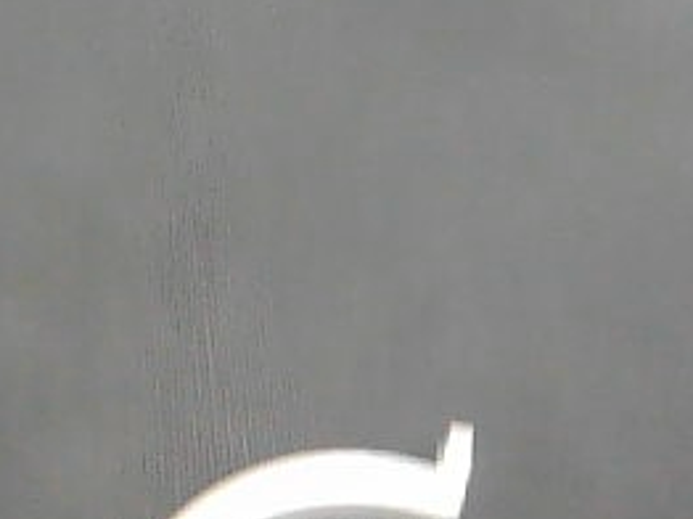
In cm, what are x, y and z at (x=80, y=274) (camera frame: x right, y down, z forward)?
(-10.0, 0.5, 49.0)

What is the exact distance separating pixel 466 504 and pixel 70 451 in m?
0.13

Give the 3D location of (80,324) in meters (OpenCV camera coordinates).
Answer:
(-0.097, 0.024, 0.475)

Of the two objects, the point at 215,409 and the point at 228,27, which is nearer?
the point at 215,409

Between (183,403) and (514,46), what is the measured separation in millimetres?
246

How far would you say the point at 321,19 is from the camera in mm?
607

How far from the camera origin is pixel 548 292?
51.3cm

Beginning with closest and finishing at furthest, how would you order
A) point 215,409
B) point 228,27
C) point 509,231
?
point 215,409 → point 509,231 → point 228,27

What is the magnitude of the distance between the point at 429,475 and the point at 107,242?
15.5 centimetres

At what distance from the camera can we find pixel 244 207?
524 mm

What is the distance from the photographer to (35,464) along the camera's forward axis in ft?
1.43

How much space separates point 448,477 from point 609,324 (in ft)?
0.33

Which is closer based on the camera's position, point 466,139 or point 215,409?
point 215,409

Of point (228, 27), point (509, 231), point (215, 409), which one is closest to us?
point (215, 409)

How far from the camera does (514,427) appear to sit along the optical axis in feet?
1.54

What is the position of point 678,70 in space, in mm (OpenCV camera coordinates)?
(144, -83, 610)

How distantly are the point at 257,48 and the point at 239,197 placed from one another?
92 millimetres

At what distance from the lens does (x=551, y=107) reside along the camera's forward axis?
1.916 ft

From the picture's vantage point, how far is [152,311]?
1.584 ft

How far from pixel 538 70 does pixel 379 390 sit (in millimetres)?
195

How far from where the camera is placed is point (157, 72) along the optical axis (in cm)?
57.0

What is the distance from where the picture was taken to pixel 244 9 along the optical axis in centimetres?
60.6
